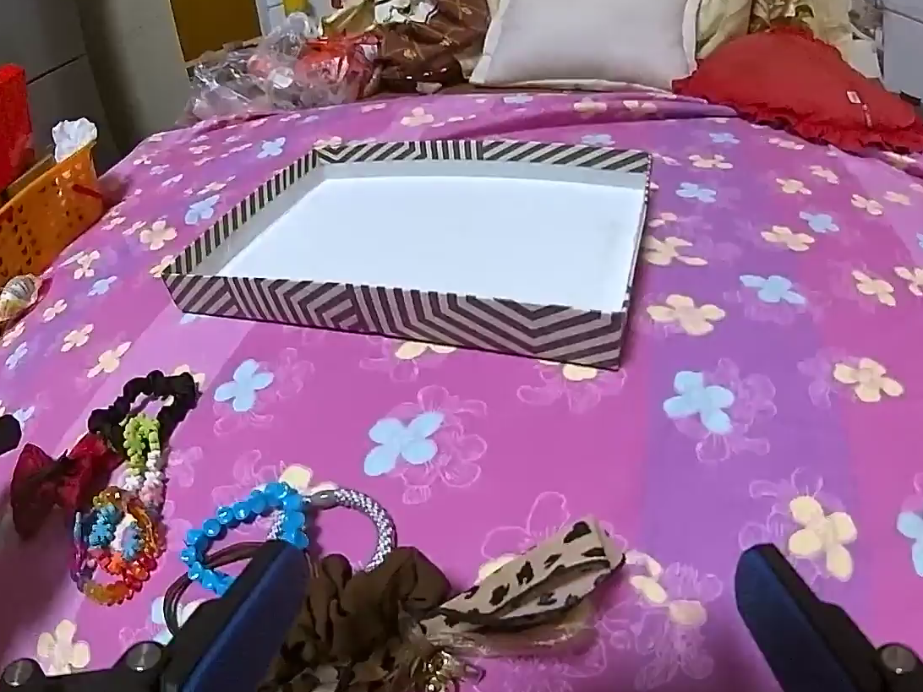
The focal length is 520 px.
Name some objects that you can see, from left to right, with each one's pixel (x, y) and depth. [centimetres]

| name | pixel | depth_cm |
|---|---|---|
| colorful beaded bracelet | [94, 528] | 19.9 |
| black scrunchie | [179, 391] | 26.2 |
| blue beaded bracelet | [273, 497] | 20.9 |
| silver braided bracelet | [326, 497] | 21.5 |

